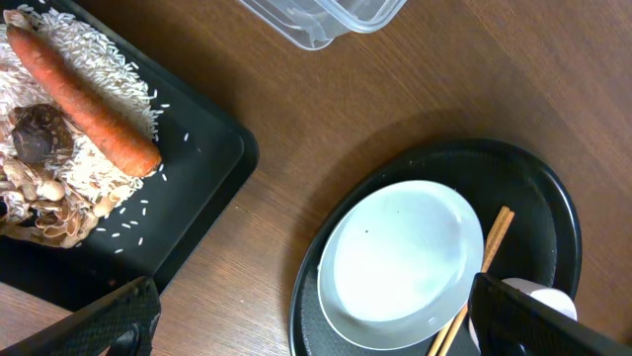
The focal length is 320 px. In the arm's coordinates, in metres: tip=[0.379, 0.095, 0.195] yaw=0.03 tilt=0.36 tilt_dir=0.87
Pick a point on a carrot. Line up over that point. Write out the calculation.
Carrot: at (128, 148)
Where the gripper would land: (259, 174)
Gap right in the picture: about -0.095 m
Gap up in the picture: about 0.028 m
Picture right, in the arm's axes = (cos(yaw), sin(yaw)) = (cos(0.03), sin(0.03)) = (1.000, 0.030)
Picture up, in the arm's axes = (-sin(yaw), cos(yaw)) = (-0.030, 1.000)
Move = gap right * picture right + gap up * picture up = -0.095 * (1.000, 0.030) + 0.028 * (-0.030, 1.000) = (-0.096, 0.025) m
Target = tip + move = (0.379, 0.095) + (-0.096, 0.025) = (0.283, 0.120) m
Length of the move = sqrt((-0.096)^2 + 0.025^2) = 0.099 m
Lined up before moving (within 0.02 m)? 0.099 >= 0.02, so no
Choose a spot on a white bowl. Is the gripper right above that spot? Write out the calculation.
White bowl: at (402, 257)
Where the gripper would land: (259, 174)
Gap right in the picture: about 0.148 m
Gap up in the picture: about -0.094 m
Picture right, in the arm's axes = (cos(yaw), sin(yaw)) = (cos(0.03), sin(0.03)) = (1.000, 0.030)
Picture up, in the arm's axes = (-sin(yaw), cos(yaw)) = (-0.030, 1.000)
Move = gap right * picture right + gap up * picture up = 0.148 * (1.000, 0.030) + (-0.094) * (-0.030, 1.000) = (0.151, -0.090) m
Target = tip + move = (0.379, 0.095) + (0.151, -0.090) = (0.530, 0.005) m
Length of the move = sqrt(0.151^2 + (-0.090)^2) = 0.176 m
Lined up (within 0.02 m)? 0.176 >= 0.02, so no
